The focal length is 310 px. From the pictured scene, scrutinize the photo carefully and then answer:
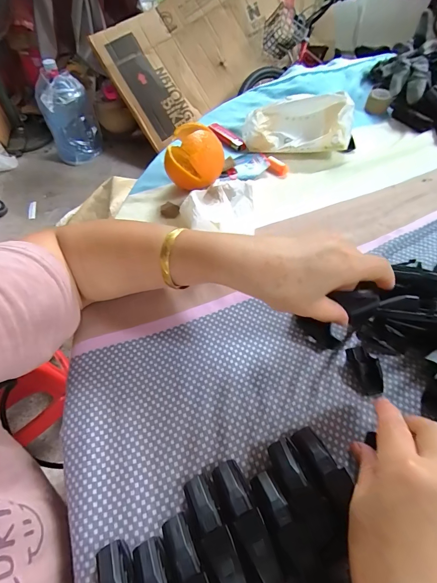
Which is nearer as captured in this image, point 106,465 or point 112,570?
point 112,570

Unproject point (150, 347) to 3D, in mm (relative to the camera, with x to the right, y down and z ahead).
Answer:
(-64, 53, 289)

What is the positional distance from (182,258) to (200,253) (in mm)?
16

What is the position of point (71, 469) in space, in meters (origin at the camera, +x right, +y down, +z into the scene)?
(-0.113, 0.136, 0.236)

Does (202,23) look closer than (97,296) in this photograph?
No

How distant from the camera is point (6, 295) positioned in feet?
0.719

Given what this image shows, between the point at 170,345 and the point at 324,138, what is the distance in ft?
1.172

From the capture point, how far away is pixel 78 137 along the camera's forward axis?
1.930m

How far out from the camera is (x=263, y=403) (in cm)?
25.7

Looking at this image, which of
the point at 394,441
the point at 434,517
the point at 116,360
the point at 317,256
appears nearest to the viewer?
the point at 434,517

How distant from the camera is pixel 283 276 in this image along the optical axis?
0.218 metres

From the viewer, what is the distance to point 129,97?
1918mm

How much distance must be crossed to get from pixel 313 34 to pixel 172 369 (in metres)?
2.387

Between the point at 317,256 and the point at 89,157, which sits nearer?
the point at 317,256

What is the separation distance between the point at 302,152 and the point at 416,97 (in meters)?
0.220

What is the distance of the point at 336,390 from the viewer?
0.855 feet

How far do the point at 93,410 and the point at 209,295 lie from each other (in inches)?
5.86

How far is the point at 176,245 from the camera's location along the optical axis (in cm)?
24.9

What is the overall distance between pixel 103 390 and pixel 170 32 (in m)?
2.378

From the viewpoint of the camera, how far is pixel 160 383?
0.270 m

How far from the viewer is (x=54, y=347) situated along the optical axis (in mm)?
257

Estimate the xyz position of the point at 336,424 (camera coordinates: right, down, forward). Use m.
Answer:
(0.094, 0.106, 0.248)

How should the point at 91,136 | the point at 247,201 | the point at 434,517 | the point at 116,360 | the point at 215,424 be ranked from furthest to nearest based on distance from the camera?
1. the point at 91,136
2. the point at 247,201
3. the point at 116,360
4. the point at 215,424
5. the point at 434,517
